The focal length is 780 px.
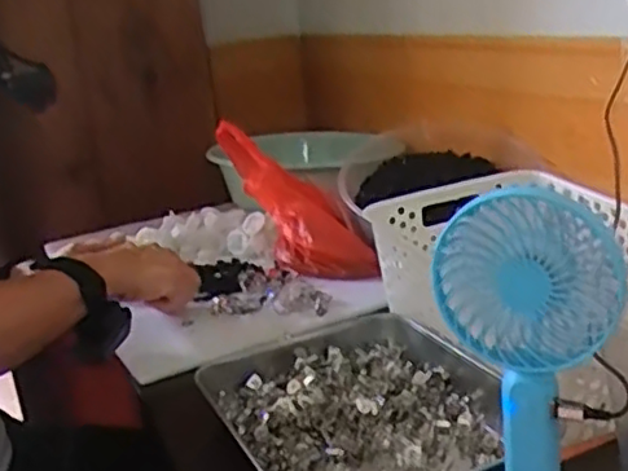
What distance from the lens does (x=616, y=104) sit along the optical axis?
2.520ft

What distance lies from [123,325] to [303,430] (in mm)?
253

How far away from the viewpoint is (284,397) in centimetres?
62.7

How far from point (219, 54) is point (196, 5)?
0.187 meters

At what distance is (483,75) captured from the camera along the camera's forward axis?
1.019 meters

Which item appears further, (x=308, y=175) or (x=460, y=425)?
(x=308, y=175)

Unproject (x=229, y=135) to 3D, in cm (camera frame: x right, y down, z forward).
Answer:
(-10.4, -12.4, 96.8)

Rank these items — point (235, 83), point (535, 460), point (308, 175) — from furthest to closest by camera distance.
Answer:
1. point (235, 83)
2. point (308, 175)
3. point (535, 460)

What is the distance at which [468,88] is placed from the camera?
1.072 m

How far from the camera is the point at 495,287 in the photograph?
43.6 centimetres

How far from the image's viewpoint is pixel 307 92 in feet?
5.085

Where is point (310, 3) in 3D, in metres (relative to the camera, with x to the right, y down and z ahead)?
(-0.008, -0.477, 1.606)

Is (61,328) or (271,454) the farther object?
(61,328)

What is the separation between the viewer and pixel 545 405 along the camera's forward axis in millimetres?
432

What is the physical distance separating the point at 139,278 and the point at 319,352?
8.11 inches

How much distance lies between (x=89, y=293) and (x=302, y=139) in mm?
571

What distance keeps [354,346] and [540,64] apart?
0.424 m

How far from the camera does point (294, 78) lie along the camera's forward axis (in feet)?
4.861

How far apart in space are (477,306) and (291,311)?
15.66 inches

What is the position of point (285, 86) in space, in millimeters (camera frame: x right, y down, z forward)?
(-53, -281, 1468)

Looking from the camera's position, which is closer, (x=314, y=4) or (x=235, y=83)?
(x=235, y=83)

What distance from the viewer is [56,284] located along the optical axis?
2.185 ft

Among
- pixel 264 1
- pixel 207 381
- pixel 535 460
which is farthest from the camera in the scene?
pixel 264 1
